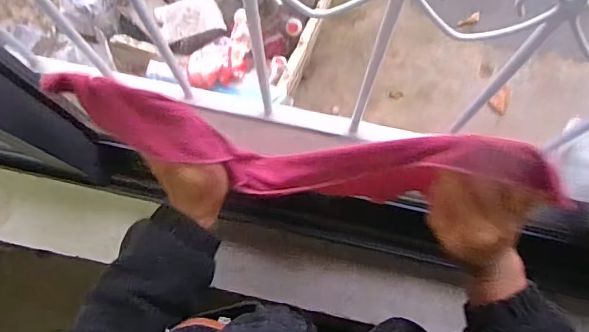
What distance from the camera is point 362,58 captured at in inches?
65.40

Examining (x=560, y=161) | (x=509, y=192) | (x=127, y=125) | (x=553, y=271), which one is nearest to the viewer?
(x=509, y=192)

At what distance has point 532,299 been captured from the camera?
43.8 centimetres

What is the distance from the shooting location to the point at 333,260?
0.641 metres

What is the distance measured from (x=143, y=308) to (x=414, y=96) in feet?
4.526

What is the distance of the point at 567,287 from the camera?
0.668 meters

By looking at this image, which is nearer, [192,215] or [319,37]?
[192,215]

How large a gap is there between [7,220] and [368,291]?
0.525 meters

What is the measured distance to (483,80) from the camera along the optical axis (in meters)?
1.655

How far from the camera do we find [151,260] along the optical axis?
43.9 cm

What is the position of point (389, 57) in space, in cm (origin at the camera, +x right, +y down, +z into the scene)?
(33.6, -38.4, 162.6)

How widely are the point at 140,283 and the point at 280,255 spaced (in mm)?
240

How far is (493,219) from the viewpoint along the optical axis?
374mm

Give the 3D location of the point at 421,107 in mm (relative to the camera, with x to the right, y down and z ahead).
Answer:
(431, -197, 1555)

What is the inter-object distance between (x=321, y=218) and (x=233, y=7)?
936 millimetres

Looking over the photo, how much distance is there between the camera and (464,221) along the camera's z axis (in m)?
0.389

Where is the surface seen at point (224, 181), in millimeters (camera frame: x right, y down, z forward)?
(-70, 15, 458)

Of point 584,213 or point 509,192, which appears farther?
point 584,213

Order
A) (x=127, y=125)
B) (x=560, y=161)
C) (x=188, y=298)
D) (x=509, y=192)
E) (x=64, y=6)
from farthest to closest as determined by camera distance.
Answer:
(x=64, y=6) → (x=560, y=161) → (x=188, y=298) → (x=127, y=125) → (x=509, y=192)

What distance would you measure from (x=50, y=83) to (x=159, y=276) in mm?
200

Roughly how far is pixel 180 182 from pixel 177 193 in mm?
15

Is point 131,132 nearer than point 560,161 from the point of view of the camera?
Yes

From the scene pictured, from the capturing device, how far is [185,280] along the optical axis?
17.88 inches
